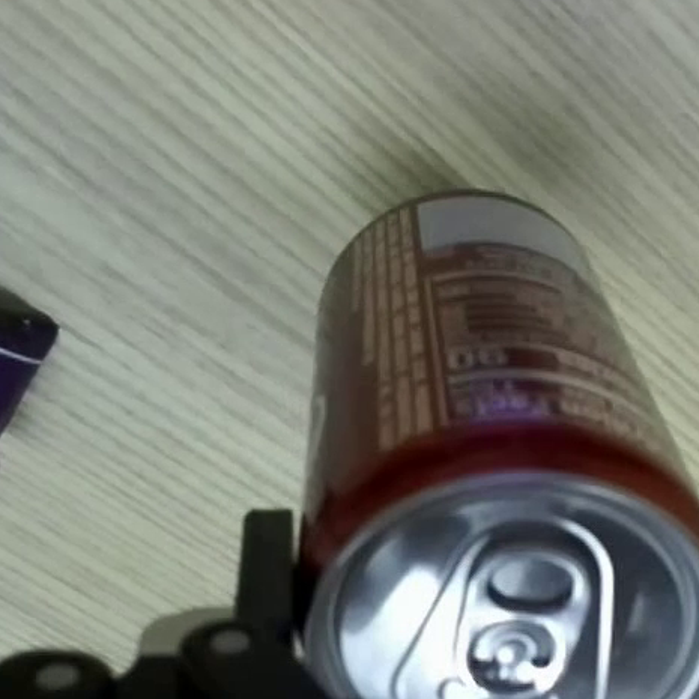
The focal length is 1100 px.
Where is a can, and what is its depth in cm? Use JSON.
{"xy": [520, 617], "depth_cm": 13.8}
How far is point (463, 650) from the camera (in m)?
0.140
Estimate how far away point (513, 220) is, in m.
0.189
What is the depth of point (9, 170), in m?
0.253
